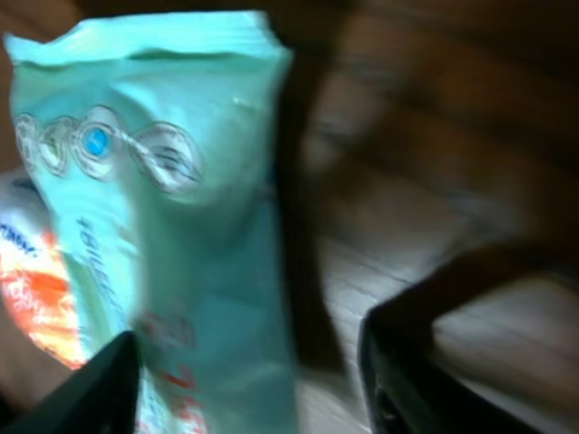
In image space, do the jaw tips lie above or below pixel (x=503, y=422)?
above
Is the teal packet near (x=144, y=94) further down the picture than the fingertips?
no
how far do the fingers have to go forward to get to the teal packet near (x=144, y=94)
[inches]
0.4in
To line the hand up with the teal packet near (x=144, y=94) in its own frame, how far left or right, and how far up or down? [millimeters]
19mm to the left, 61mm up
